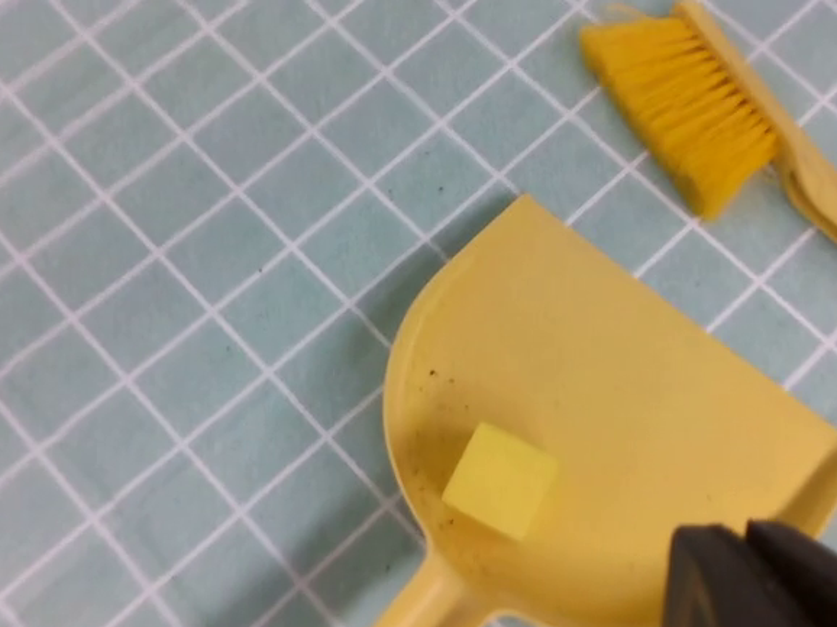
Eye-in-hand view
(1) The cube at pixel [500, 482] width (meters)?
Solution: Approx. 0.038 meters
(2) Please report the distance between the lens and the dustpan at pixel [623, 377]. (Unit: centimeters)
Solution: Approx. 39.3 centimeters
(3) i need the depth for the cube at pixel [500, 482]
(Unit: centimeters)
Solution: Approx. 36.4 centimeters
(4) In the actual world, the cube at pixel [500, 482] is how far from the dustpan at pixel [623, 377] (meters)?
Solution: Approx. 0.078 meters
